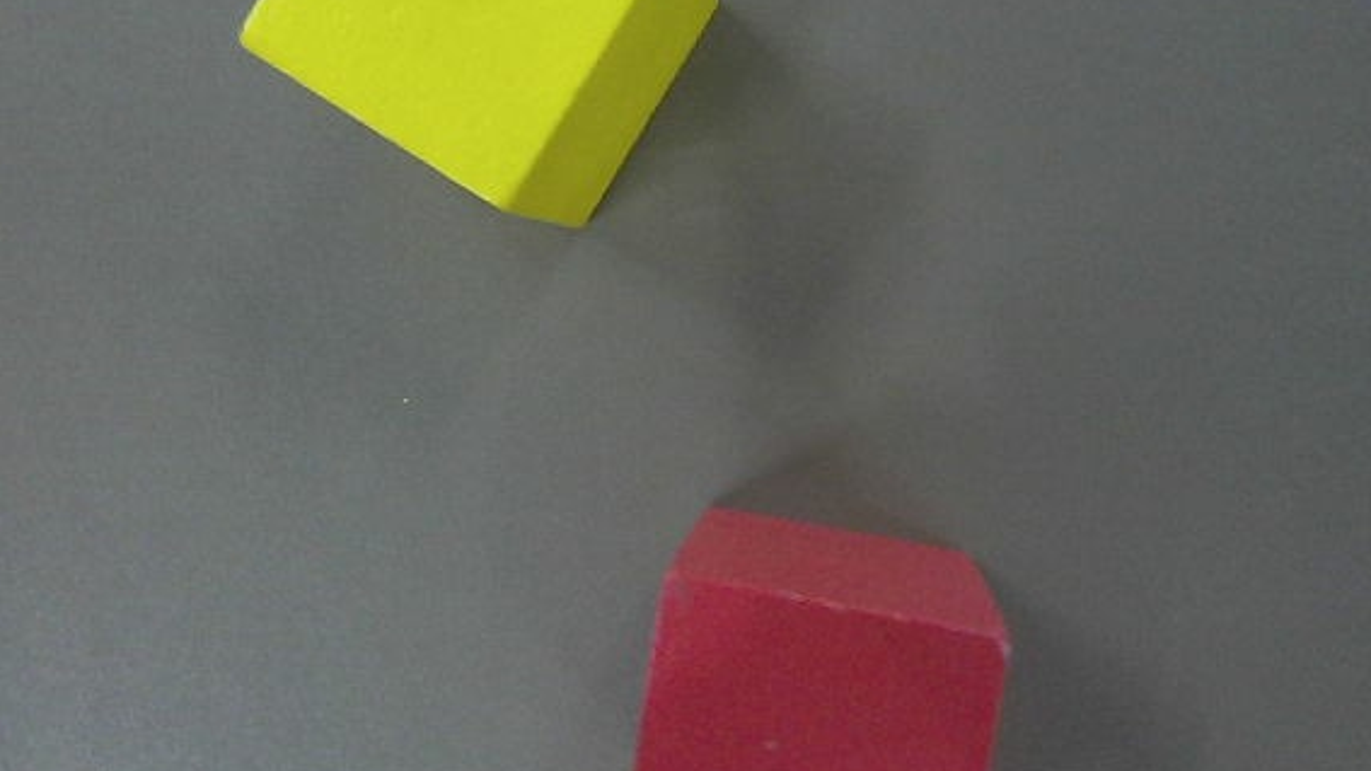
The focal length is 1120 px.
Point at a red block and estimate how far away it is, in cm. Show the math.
Position in the image: (825, 661)
Endpoints: (648, 680), (992, 731)
Apparent size = √((992 - 648)² + (731 - 680)²) = 348 px
Real size ≈ 5.0 cm
Depth = focal length · real size / apparent size = 1120 · 5.0 / 348 = 16.1 cm
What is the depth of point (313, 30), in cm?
16.9
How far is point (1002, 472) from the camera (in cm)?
20.8
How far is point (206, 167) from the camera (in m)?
0.223
